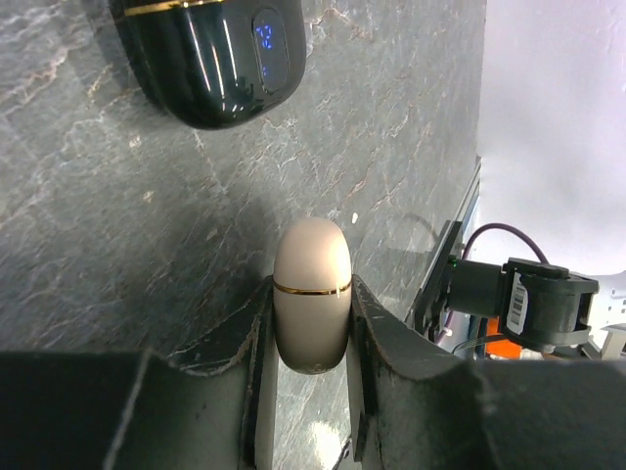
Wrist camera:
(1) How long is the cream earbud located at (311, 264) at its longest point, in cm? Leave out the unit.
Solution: 4.6
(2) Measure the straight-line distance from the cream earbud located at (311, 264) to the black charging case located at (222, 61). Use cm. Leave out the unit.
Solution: 5.5
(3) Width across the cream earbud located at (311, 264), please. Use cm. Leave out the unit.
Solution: 2.2
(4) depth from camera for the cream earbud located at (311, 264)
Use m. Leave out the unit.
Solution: 0.106
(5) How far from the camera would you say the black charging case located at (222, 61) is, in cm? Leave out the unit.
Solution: 8.6
